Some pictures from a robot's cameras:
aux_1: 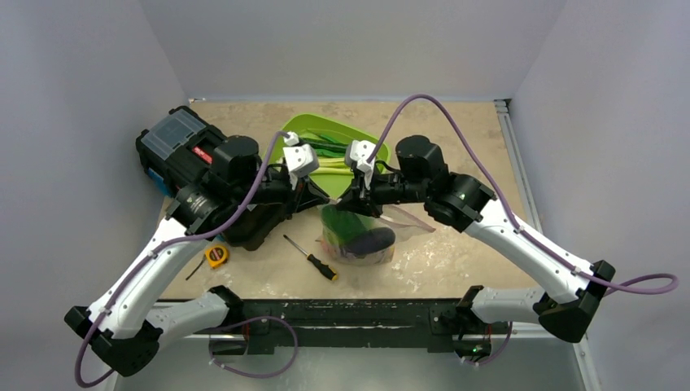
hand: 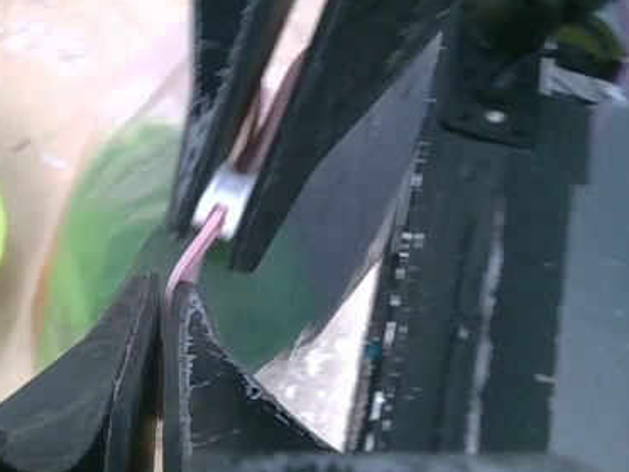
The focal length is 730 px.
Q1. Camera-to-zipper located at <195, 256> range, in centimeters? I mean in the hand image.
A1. 14.8 centimetres

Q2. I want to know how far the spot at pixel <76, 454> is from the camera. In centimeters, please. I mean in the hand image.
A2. 6.5 centimetres

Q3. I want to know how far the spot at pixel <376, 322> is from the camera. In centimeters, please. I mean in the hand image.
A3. 49.5 centimetres

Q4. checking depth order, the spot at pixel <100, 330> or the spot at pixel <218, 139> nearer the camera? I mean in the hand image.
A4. The spot at pixel <100, 330>

